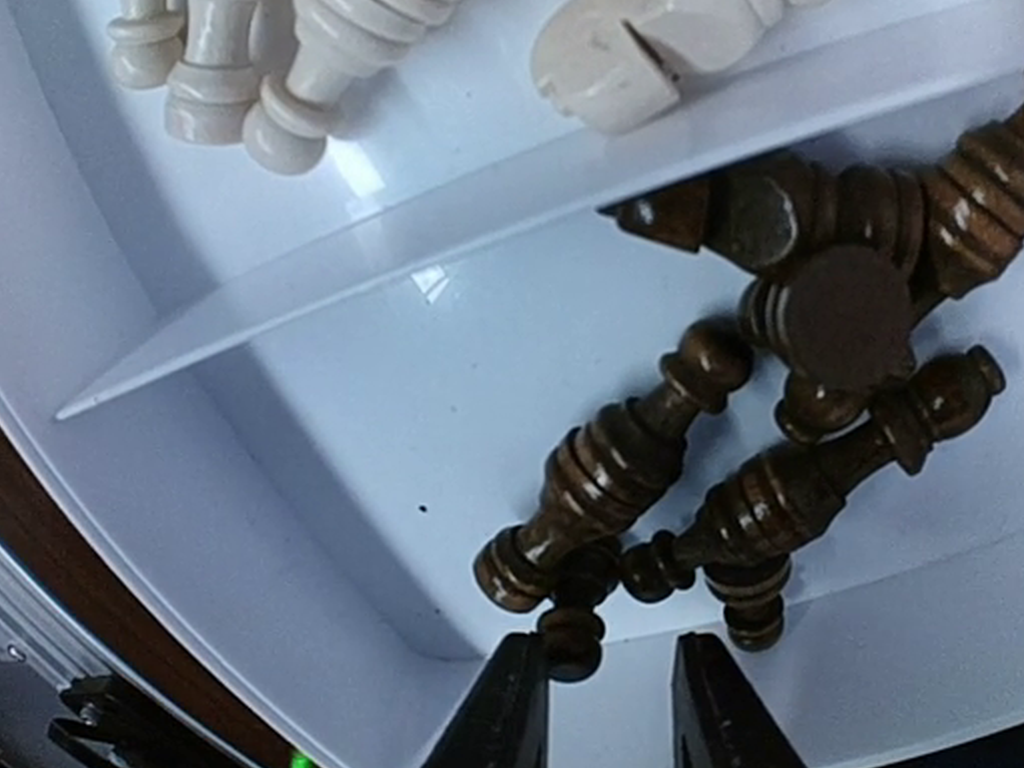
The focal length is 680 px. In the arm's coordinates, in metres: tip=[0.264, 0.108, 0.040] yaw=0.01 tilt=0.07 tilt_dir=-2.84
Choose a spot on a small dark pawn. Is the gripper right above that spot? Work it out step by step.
Small dark pawn: at (574, 630)
Spot straight below the gripper: (616, 586)
Offset right in the image ≈ -0.007 m
Offset up in the image ≈ -0.002 m
Image right, in the arm's axes = (cos(yaw), sin(yaw)) = (cos(0.01), sin(0.01)) = (1.000, 0.010)
Image up, in the arm's axes = (-sin(yaw), cos(yaw)) = (-0.010, 1.000)
Move = offset right * image right + offset up * image up = -0.007 * (1.000, 0.010) + (-0.002) * (-0.010, 1.000) = (-0.007, -0.002) m
New position = tip + move = (0.264, 0.108) + (-0.007, -0.002) = (0.257, 0.106) m
Length of the move = sqrt((-0.007)^2 + (-0.002)^2) = 0.007 m
Lined up (within 0.02 m)? 0.007 < 0.02, so yes
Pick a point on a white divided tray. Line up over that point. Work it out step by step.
White divided tray: at (297, 494)
Spot straight below the gripper: (616, 586)
Offset right in the image ≈ -0.063 m
Offset up in the image ≈ 0.005 m
Image right, in the arm's axes = (cos(yaw), sin(yaw)) = (cos(0.01), sin(0.01)) = (1.000, 0.010)
Image up, in the arm's axes = (-sin(yaw), cos(yaw)) = (-0.010, 1.000)
Move = offset right * image right + offset up * image up = -0.063 * (1.000, 0.010) + 0.005 * (-0.010, 1.000) = (-0.063, 0.004) m
New position = tip + move = (0.264, 0.108) + (-0.063, 0.004) = (0.201, 0.112) m
Length of the move = sqrt((-0.063)^2 + 0.004^2) = 0.063 m
Lined up before moving (within 0.02 m)? 0.063 >= 0.02, so no
